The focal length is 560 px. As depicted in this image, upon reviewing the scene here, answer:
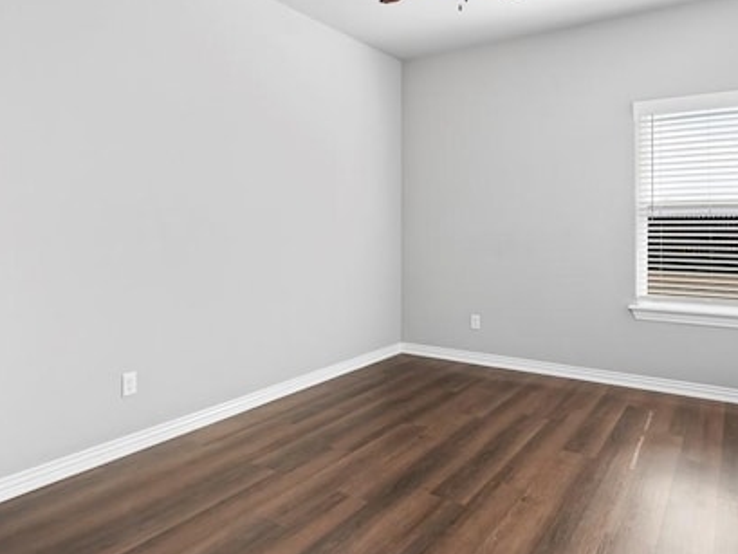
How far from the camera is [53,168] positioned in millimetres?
2728

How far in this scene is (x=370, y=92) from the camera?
491 cm

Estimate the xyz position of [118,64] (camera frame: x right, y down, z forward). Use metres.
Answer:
(-1.33, -1.13, 2.96)

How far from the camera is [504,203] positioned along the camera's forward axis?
4796 mm

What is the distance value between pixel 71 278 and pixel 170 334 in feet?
2.20

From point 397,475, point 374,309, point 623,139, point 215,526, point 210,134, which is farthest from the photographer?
point 374,309

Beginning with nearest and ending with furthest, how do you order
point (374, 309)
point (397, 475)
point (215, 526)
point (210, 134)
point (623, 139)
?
point (215, 526)
point (397, 475)
point (210, 134)
point (623, 139)
point (374, 309)

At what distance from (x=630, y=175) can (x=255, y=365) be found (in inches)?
122

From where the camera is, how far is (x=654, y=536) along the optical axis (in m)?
2.27

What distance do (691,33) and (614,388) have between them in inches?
104

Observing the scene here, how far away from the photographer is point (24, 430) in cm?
271

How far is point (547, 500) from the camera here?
8.40 feet

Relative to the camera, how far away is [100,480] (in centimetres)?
282

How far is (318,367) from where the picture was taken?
4.46 metres

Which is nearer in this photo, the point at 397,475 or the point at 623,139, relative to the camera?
the point at 397,475

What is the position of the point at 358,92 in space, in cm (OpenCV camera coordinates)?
(-9, -158, 475)

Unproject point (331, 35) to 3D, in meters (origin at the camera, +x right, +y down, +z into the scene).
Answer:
(-0.30, -1.93, 4.40)

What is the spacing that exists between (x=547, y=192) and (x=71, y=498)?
3.81 meters

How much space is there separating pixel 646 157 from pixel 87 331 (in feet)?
12.8

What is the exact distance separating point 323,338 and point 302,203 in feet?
3.56

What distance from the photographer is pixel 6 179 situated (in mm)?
2565

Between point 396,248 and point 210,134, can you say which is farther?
point 396,248

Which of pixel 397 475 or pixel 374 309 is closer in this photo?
pixel 397 475
